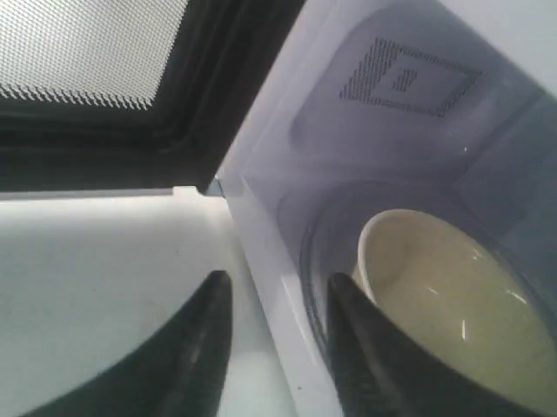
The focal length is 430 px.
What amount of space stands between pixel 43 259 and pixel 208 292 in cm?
21.7

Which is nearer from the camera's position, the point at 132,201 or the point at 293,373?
the point at 293,373

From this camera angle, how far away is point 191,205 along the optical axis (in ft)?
1.199

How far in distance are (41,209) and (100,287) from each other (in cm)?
7.3

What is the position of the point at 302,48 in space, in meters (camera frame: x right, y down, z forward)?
(0.015, -0.086, 0.259)

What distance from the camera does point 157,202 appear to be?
0.351 metres

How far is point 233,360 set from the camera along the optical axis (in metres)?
0.276

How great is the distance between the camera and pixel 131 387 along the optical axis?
66mm

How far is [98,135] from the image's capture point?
11.18 inches

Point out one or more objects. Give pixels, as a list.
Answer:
- bowl (444, 295)

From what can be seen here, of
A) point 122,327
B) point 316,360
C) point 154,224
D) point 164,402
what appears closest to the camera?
point 164,402

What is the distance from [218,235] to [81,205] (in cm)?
10.6

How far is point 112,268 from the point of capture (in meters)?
0.291

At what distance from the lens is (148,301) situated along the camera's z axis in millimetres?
285

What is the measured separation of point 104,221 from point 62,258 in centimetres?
4.4

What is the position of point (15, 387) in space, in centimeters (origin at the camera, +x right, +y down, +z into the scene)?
(-13.2, 9.9, 21.8)

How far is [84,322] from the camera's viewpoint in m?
0.257

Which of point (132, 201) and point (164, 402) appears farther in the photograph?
point (132, 201)
